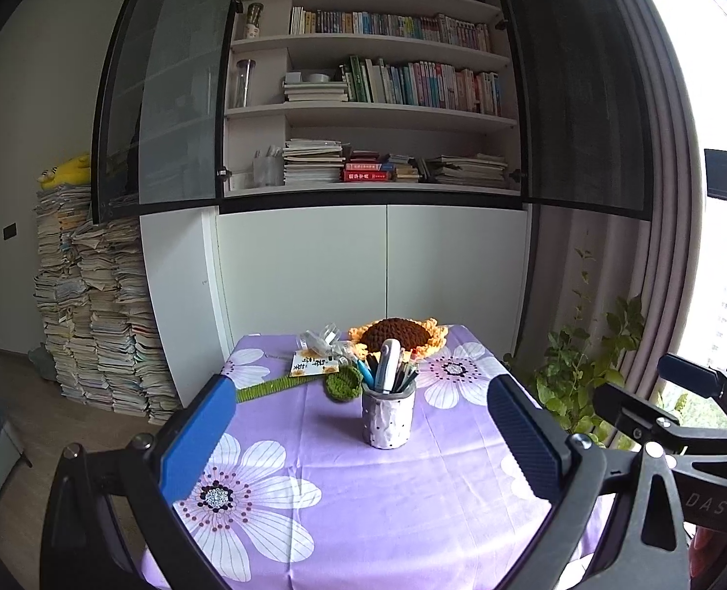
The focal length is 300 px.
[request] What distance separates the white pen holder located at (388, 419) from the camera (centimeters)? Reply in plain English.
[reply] About 36.5 cm.
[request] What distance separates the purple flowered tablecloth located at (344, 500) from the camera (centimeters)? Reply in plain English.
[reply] About 29.8 cm.
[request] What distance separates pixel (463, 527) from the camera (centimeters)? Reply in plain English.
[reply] About 24.9 cm.
